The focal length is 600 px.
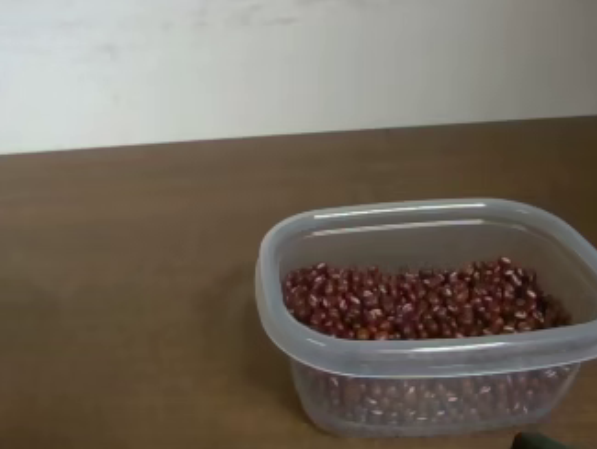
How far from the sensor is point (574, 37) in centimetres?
61.2

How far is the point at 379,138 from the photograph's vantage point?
1.988 feet

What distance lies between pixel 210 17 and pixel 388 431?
0.411m

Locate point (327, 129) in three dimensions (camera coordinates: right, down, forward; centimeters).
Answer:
(2.8, -9.7, 62.3)

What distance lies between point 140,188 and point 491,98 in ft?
1.192

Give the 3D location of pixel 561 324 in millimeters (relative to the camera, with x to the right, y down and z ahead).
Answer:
(128, 49, 310)

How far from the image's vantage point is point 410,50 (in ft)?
1.949

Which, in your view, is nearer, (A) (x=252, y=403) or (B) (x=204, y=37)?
(A) (x=252, y=403)

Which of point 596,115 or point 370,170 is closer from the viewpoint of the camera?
point 370,170

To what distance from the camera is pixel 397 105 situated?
620 millimetres

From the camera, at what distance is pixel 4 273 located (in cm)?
40.7

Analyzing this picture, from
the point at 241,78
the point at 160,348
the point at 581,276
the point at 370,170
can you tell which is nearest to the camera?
the point at 581,276

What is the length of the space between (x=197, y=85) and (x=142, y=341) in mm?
309

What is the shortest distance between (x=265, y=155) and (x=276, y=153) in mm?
11

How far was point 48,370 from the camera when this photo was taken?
12.81 inches

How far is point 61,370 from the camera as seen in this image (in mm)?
326

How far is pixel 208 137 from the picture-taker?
60.7 cm

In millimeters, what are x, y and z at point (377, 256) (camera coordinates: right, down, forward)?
(43, 18, 342)

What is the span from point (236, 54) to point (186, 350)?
32.7cm

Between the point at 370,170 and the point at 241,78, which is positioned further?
the point at 241,78

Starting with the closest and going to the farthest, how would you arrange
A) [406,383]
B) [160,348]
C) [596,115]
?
[406,383]
[160,348]
[596,115]

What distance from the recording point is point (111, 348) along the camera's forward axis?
0.343m

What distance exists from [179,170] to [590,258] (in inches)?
14.09
